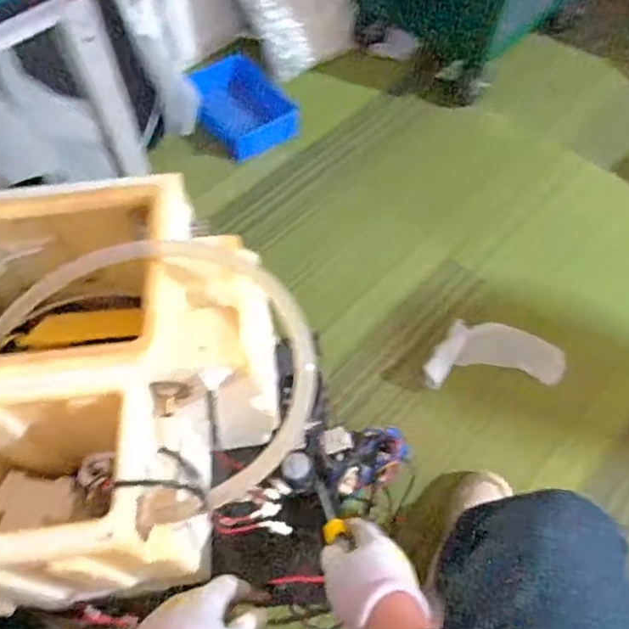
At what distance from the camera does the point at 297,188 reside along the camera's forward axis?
4.652 ft

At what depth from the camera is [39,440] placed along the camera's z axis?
0.559 meters

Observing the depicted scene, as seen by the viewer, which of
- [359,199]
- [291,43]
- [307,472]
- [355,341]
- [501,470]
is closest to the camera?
[307,472]

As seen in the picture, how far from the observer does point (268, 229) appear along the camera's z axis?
1356 mm

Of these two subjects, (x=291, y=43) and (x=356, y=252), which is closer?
(x=356, y=252)

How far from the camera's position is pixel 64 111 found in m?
1.116

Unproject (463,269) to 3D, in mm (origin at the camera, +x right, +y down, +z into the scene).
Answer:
(338, -102, 1272)

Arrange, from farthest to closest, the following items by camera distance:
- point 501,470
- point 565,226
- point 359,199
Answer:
point 359,199, point 565,226, point 501,470

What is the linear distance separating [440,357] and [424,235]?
36.5cm

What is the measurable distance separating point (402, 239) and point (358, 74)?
605 millimetres

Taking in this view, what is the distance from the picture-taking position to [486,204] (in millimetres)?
1361

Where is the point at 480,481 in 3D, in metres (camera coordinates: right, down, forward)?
(0.292, 0.294, 0.970)

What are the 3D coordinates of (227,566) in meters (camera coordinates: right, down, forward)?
(-0.120, 0.350, 0.770)

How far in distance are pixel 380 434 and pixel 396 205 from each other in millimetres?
668

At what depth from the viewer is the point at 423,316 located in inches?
47.43

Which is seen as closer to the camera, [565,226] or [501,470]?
[501,470]

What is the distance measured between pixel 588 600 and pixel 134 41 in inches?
62.24

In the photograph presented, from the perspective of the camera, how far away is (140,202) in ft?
1.899

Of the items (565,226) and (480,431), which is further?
(565,226)

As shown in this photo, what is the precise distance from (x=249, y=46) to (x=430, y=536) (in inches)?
51.98

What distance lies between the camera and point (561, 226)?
1286 millimetres

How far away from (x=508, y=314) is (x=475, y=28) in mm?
790

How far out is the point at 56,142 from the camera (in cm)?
113.8
